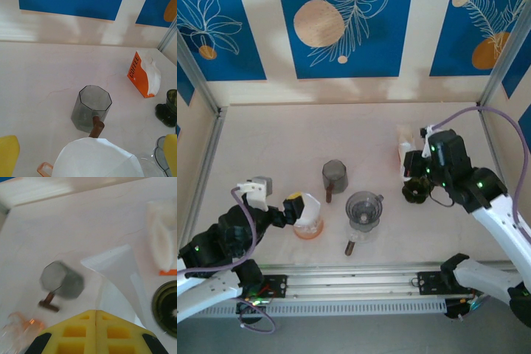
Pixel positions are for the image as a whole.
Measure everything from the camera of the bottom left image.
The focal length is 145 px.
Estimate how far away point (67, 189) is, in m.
0.635
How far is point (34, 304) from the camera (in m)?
0.481
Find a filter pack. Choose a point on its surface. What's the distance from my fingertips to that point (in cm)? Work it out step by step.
Where the fingertips would meet: at (96, 317), depth ≈ 9.4 cm
Filter pack: at (164, 239), depth ≈ 30.2 cm
Forward = object depth − fingertip depth = 30.2 − 9.4 = 20.8 cm
Right of the fingertips ≈ 14.5 cm
Down from the fingertips ≈ -8.8 cm
Distance = √(forward² + right² + down²) = √(20.8² + 14.5² + (-8.8)²) = 26.8 cm
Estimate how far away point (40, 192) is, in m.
0.674
